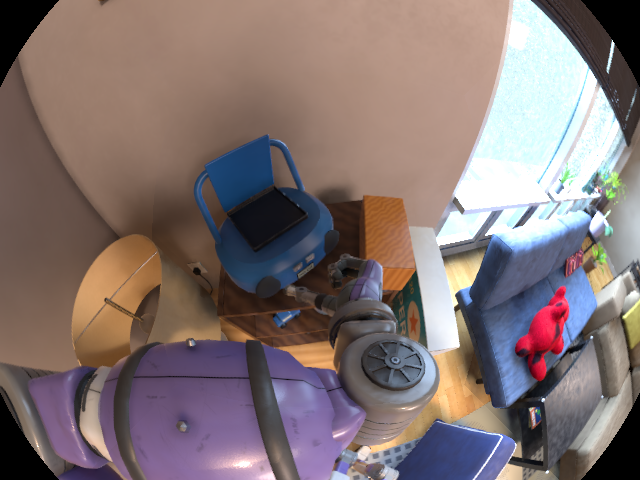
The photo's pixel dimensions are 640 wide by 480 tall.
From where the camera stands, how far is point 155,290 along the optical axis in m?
0.83

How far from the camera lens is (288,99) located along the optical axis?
41.5 centimetres

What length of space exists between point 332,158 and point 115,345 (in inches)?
35.42

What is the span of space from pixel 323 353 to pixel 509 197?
1458mm

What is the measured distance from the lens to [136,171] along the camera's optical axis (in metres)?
0.45

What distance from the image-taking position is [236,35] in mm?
267

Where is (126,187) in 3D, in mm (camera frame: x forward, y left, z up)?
(476, 627, 170)

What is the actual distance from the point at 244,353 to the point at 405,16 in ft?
2.02

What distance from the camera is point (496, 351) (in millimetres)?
760

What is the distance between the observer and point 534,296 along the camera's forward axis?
0.89 meters

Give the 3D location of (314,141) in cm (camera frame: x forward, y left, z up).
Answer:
(51.8, 1.4, 25.7)

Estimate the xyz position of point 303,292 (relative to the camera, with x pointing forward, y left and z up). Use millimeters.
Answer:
(281, 22, -71)

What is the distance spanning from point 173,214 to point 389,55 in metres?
0.80

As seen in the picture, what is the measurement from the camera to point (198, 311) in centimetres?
44.2

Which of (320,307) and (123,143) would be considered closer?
(320,307)

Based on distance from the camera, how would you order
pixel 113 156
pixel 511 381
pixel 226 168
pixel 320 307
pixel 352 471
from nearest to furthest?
pixel 320 307
pixel 226 168
pixel 113 156
pixel 511 381
pixel 352 471

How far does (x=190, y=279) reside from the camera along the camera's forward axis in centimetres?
49.6

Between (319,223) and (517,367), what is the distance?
1349mm

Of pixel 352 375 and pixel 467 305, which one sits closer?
pixel 352 375

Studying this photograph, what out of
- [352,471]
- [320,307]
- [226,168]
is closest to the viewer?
[320,307]

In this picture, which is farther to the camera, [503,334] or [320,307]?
[503,334]

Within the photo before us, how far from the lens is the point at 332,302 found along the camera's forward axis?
255 millimetres

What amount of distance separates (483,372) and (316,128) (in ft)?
4.99
